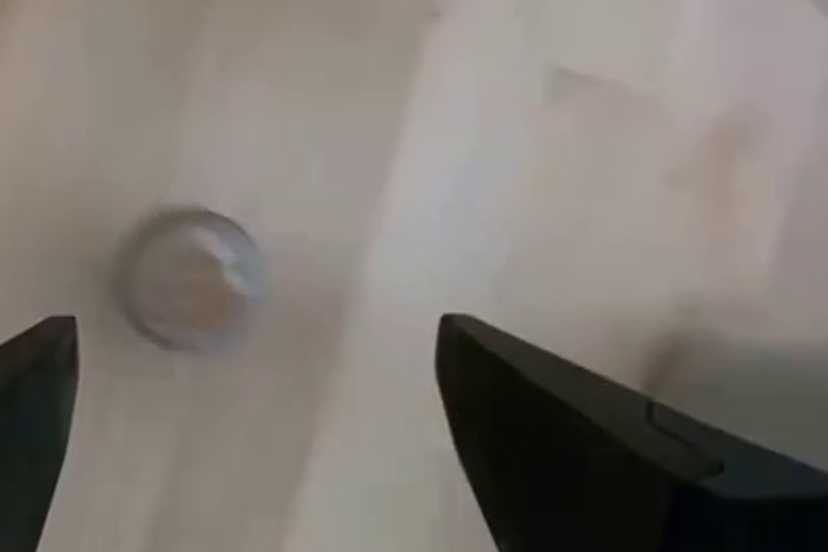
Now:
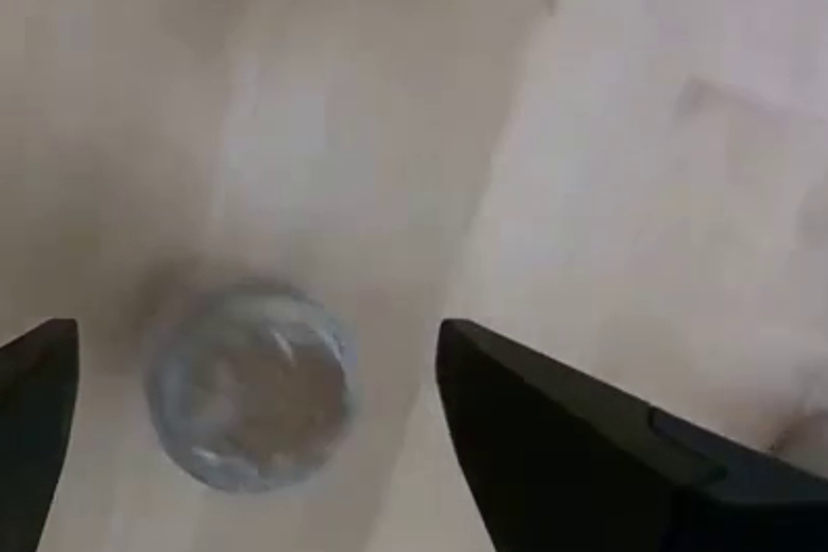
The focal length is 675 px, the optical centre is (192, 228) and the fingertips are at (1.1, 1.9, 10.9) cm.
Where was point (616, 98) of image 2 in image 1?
[497, 92]
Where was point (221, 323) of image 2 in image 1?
[173, 238]
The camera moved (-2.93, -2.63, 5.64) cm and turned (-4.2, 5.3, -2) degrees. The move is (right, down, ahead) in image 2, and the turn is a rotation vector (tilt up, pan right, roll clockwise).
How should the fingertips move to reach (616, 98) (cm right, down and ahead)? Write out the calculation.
Match in image 1: (497, 92)
Lens distortion: small
With the camera's turn undone = (497, 92) rotated by (4.2, -5.3, 2) degrees = (434, 55)
Shift in x = 434 - 616 = -182 px
Pixels from centre = 434 - 192 = 242 px
Depth = (focal length * move right - pixels from centre * move ahead) / shift = (675 * (-2.93) - 242 * 5.64) / (-182) = (-1977.75 - 1364.88) / (-182) = -3342.63 / (-182) = 18.4 cm
Right of the camera ≈ 11.7 cm
Down from the camera ≈ -3.6 cm
From the fingertips = (right, down, depth) - fingertips = (11.7, -3.6, 18.4) - (1.1, 1.9, 10.9) = (10.6, -5.5, 7.5) cm
Would closing now pinch that exact spot? no
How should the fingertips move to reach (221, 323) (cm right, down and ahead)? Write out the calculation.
Match in image 1: (173, 238)
Lens distortion: small
With the camera's turn undone = (173, 238) rotated by (4.2, -5.3, 2) degrees = (111, 187)
Shift in y = 187 - 323 = -136 px
Pixels from centre = 187 - 228 = -41 px
Depth = (focal length * move down - pixels from centre * move ahead) / shift = (675 * (-2.63) - (-41) * 5.64) / (-136) = (-1775.25 - (-231.24)) / (-136) = -1544.01 / (-136) = 11.4 cm
Right of the camera = (x - centre x) * depth / focal length = (221 - 192) * 11.4 / 675 = 0.5 cm
Down from the camera = (y - centre y) * depth / focal length = (323 - 228) * 11.4 / 675 = 1.6 cm
From the fingertips = (right, down, depth) - fingertips = (0.5, 1.6, 11.4) - (1.1, 1.9, 10.9) = (-0.6, -0.3, 0.5) cm
Would closing now pinch that exact spot? maybe
